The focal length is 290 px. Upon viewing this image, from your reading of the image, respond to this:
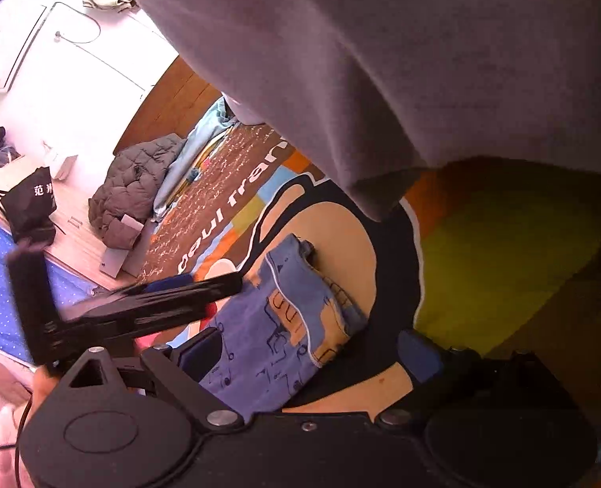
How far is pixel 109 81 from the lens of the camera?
4.843 feet

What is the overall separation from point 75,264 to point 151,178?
27.15 inches

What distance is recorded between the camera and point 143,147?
1625mm

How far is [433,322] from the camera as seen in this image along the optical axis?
0.502 feet

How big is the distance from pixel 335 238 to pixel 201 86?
1748 millimetres

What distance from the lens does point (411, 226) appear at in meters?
0.205

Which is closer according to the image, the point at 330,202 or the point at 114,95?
the point at 330,202

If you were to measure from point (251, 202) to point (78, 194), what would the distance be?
2.046 m

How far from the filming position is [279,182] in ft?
1.497

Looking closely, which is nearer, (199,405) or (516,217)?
(199,405)

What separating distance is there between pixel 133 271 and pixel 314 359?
1808 mm

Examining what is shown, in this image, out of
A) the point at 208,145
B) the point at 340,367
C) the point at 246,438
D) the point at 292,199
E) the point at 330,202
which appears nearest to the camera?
the point at 246,438

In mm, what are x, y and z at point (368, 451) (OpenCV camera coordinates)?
(12, 37, 43)

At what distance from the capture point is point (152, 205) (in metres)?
1.499

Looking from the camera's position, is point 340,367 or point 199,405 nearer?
point 199,405

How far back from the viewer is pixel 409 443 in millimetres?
44

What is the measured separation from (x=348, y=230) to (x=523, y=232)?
153 mm

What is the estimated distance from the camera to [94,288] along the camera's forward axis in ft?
4.301

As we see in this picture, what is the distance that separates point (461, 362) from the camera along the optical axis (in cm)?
7.6

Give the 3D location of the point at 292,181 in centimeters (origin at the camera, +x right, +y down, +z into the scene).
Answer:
(-1.2, -8.8, 41.6)

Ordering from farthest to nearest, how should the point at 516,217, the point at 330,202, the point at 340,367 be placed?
the point at 330,202, the point at 340,367, the point at 516,217

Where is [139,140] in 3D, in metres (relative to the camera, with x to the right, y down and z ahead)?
(-1.058, -0.691, 1.666)

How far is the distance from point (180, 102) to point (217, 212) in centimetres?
137.6
